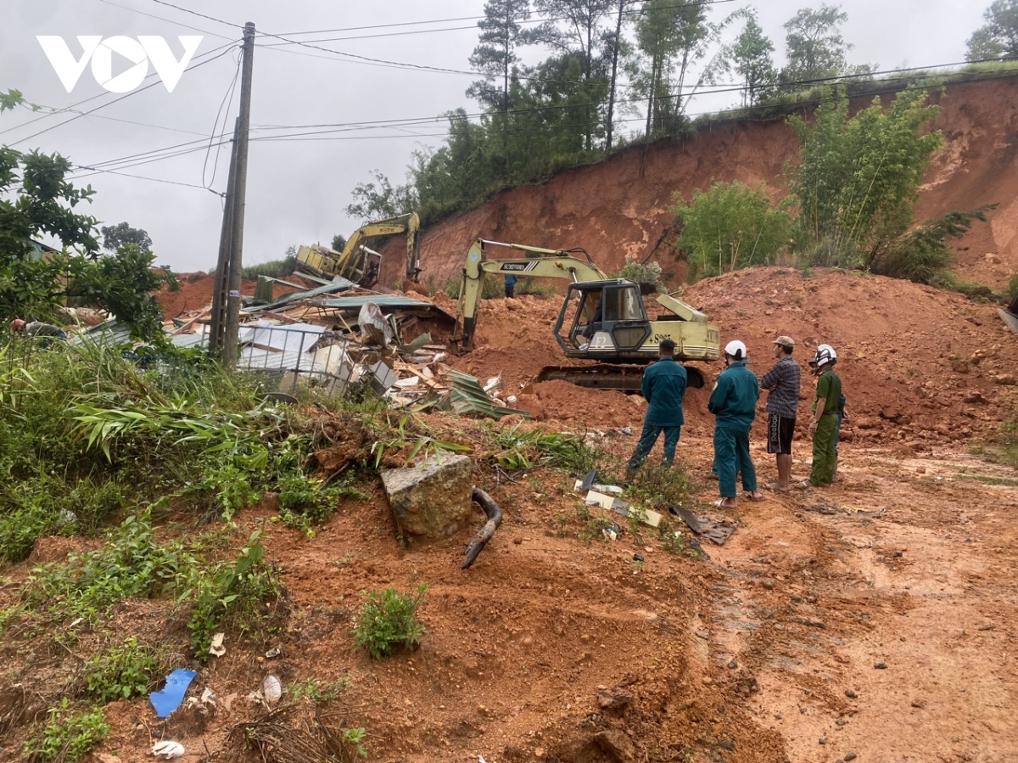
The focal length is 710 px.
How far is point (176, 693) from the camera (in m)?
3.152
